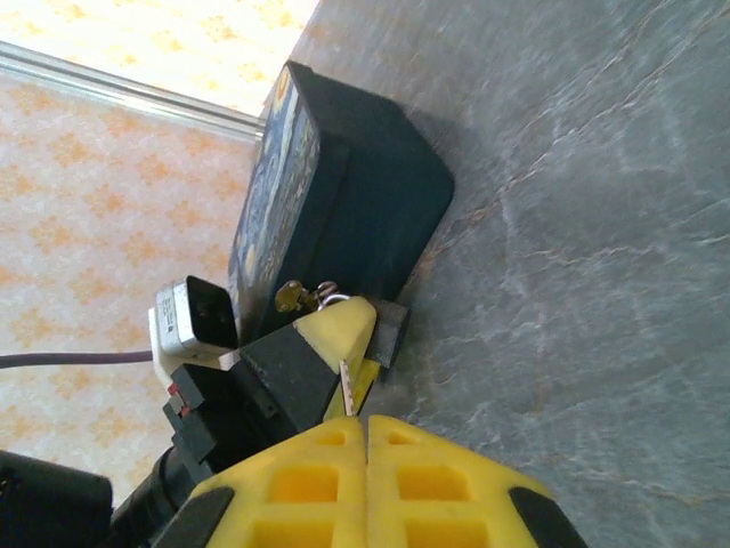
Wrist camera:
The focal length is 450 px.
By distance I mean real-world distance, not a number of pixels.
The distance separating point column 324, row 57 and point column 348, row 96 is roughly 9.7 inches.
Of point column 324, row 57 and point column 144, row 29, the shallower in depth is point column 324, row 57.
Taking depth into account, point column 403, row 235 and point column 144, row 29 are 23.6 inches apart.
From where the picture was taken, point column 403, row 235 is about 9.3 inches away.
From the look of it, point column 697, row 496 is 4.5 inches from the camera.
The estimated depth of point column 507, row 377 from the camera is 7.0 inches.
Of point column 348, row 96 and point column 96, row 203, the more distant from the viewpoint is point column 96, row 203.
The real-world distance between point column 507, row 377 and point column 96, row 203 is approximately 29.5 inches.
